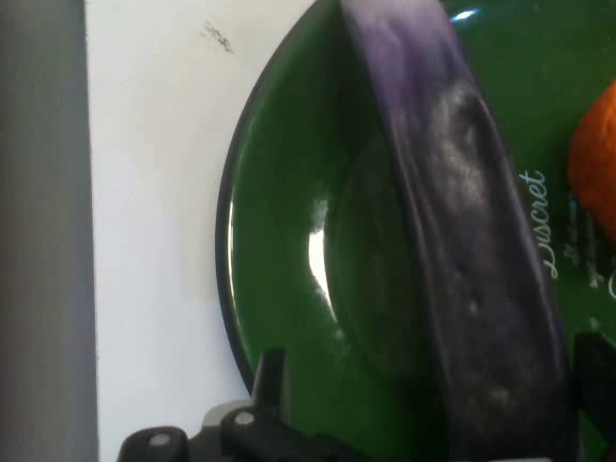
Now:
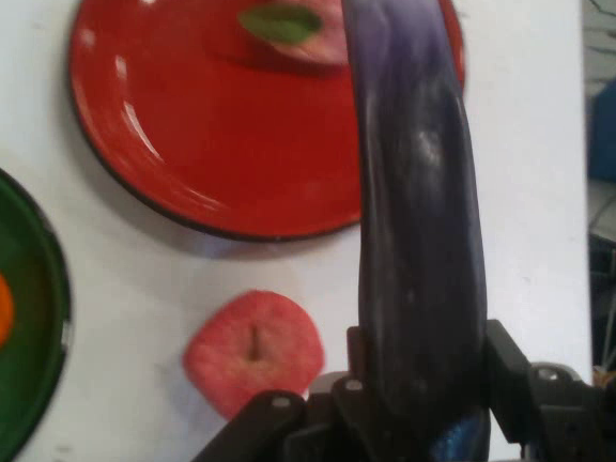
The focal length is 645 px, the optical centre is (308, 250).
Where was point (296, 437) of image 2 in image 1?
moved
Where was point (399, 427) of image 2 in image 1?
on the gripper
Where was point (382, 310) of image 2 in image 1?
moved
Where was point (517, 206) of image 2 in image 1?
out of view
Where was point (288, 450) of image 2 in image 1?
moved
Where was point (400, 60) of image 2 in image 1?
moved
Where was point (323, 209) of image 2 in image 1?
out of view
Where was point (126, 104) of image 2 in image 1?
out of view
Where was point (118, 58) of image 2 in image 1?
out of view
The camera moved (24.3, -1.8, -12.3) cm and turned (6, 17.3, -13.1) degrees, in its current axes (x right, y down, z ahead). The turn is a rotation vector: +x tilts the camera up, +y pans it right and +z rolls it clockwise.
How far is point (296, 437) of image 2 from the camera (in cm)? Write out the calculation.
Match in image 1: it moved, so can't triangulate
Estimated depth ≈ 12.5 cm
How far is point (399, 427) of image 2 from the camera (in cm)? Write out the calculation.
Match in image 1: it moves with the camera, so can't triangulate
Estimated depth ≈ 11.4 cm
